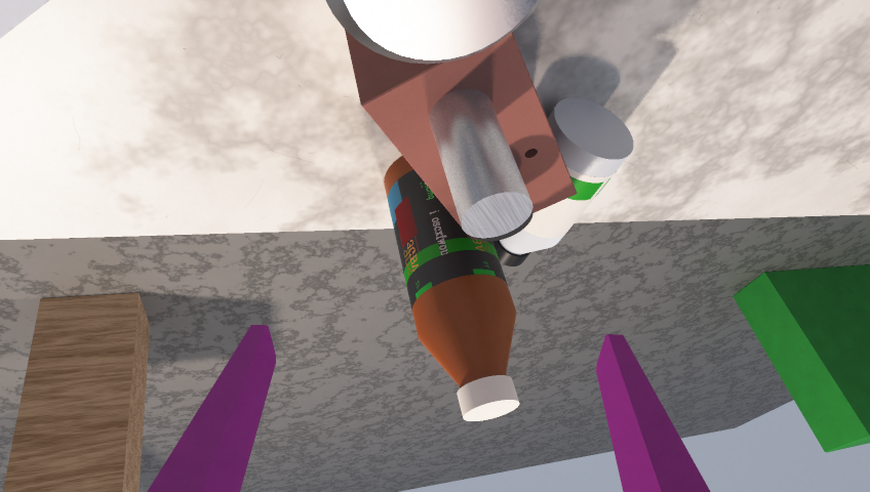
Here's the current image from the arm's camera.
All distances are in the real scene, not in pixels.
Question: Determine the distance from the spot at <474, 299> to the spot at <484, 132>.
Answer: 111 millimeters.

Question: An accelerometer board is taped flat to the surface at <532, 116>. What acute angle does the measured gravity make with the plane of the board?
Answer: 90°.

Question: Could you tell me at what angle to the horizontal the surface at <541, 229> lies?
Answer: 22°.

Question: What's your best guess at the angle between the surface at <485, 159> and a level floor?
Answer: 90°.

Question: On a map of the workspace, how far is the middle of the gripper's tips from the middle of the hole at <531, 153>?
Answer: 80 millimeters.

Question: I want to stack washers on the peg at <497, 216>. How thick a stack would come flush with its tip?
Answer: 53 millimeters.

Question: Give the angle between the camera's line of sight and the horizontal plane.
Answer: 33°.

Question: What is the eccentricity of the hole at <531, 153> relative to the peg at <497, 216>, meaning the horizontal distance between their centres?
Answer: 46 millimeters.

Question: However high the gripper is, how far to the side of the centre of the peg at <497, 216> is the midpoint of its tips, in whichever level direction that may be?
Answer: 35 millimeters.

